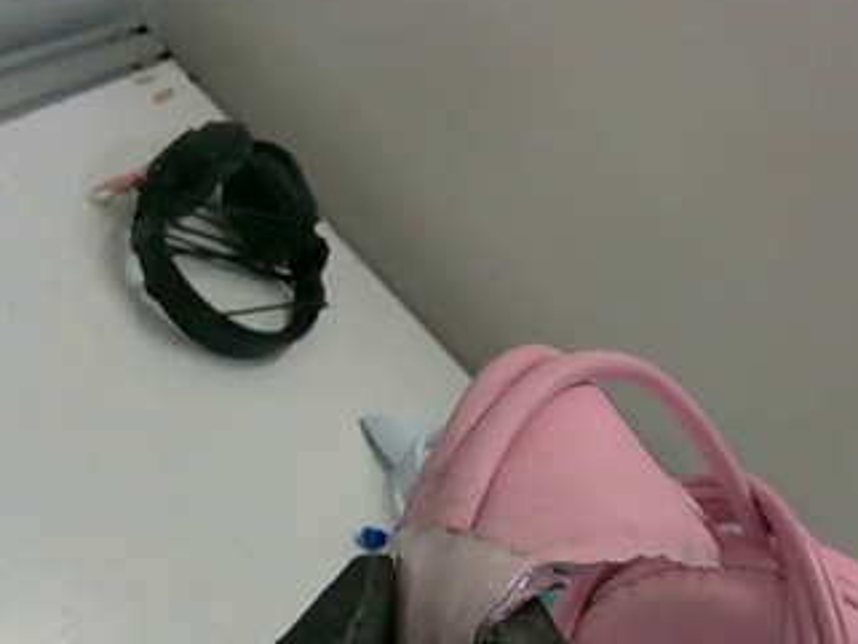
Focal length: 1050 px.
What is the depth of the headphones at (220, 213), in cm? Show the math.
Physical size ≈ 17.3 cm
Endpoints: (193, 132), (267, 355)
Size in the image = √((267 - 193)² + (355 - 132)²) = 235 px
Depth = focal length × physical size / size in the image = 1050 × 17.3 / 235 = 77.3 cm
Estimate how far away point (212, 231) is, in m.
0.826
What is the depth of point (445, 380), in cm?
95.0
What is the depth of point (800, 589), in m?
0.218
